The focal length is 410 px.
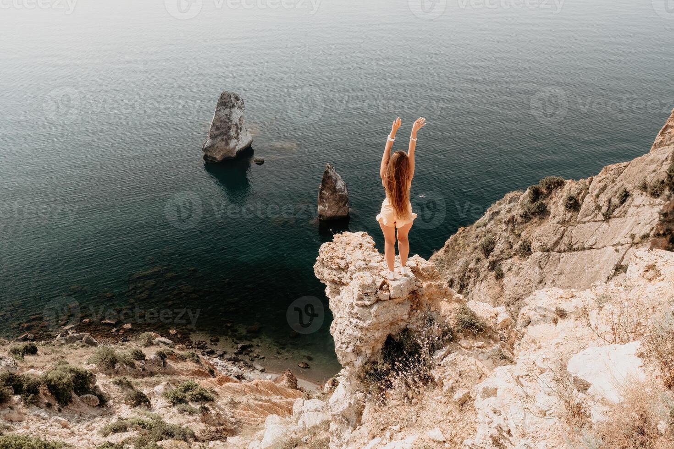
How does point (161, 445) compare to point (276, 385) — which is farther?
point (276, 385)

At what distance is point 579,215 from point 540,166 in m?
42.2

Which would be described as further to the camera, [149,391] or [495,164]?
[495,164]

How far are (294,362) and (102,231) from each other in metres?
36.0

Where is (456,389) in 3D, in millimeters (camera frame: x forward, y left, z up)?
(9281, -2699, -3711)

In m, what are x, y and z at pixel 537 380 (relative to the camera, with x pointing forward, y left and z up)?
(7.86, -3.82, -2.97)

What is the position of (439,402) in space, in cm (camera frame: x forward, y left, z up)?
(921, -228, -399)

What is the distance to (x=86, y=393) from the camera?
22016 mm

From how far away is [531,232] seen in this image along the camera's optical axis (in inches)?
1272

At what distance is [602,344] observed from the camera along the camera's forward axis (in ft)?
27.2

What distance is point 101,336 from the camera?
131 ft

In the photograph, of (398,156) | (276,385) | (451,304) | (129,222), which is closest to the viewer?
(398,156)

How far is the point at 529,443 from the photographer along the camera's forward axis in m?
6.79

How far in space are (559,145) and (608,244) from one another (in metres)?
55.2

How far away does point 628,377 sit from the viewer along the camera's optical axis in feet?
21.9

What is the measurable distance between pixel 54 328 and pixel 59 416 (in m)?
25.6

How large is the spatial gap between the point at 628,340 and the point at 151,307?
4493 cm

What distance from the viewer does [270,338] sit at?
41031mm

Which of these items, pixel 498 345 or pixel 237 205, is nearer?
pixel 498 345

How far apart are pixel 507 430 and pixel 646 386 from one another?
2303 mm

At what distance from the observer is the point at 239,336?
135 ft

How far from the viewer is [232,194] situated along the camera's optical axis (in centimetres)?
6812

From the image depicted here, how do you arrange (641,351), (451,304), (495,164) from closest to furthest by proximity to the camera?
1. (641,351)
2. (451,304)
3. (495,164)
